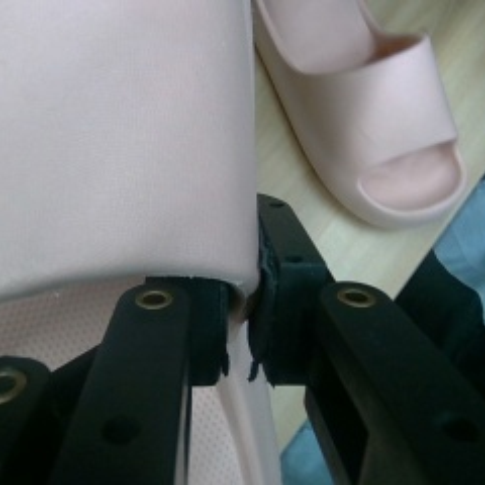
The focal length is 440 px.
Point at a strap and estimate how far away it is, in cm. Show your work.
Location: (368, 112)
Opposite edges: (366, 67), (395, 157)
Size in the image = √((395 − 366)² + (157 − 67)²) = 95 px
Real size ≈ 6.8 cm
Depth = focal length × real size ÷ size in the image = 440 × 6.8 ÷ 95 = 31.5 cm
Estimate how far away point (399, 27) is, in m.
0.376
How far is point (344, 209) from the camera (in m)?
0.373
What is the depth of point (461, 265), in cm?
44.5
